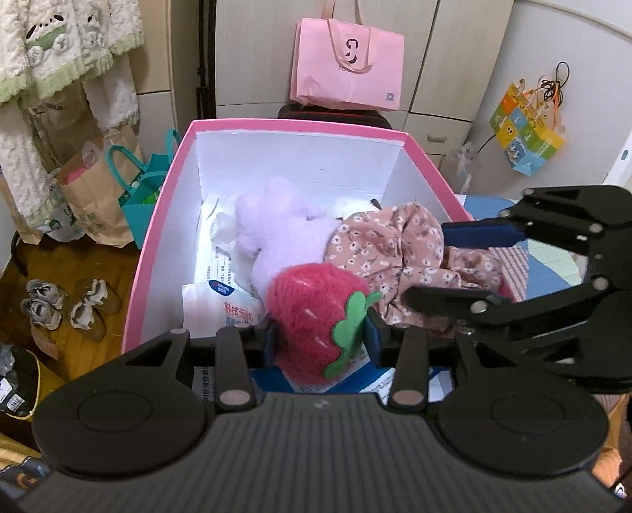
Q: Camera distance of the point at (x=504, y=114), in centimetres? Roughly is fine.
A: about 82 cm
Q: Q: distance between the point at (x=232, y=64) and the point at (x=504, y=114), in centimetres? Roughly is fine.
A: about 93 cm
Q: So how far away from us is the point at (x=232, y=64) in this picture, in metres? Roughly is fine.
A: about 0.76 m
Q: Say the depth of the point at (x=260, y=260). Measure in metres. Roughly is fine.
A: about 0.19 m
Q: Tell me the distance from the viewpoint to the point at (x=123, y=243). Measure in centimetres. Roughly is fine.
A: about 84 cm
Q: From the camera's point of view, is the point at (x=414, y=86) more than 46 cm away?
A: yes
